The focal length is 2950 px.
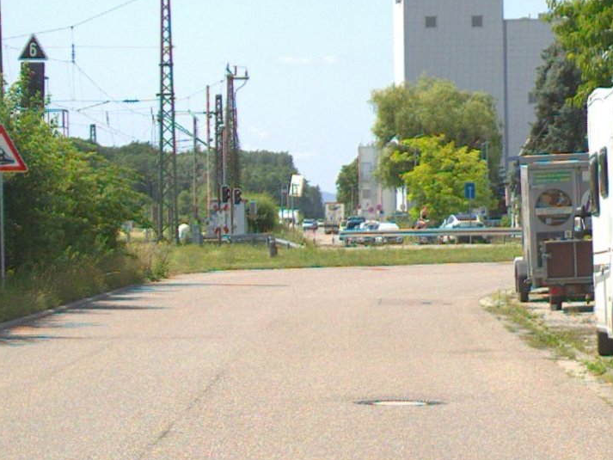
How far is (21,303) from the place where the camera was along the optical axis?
39.2 metres

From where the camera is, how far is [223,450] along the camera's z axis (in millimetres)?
18994

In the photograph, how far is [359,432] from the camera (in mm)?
20628

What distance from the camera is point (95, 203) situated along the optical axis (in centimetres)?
5354

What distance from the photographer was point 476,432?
2068cm

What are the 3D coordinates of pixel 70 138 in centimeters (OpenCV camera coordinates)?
(-389, -149, 4862)

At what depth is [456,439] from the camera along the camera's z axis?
1980 centimetres

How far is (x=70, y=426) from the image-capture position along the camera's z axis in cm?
2133

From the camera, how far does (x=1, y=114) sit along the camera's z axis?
41.5 m

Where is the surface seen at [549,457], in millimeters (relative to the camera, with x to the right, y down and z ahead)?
(1531, 1427, 18519)

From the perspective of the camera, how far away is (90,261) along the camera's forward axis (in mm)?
50293

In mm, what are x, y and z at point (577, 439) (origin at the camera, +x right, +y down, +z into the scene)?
(1852, 1425, 20108)
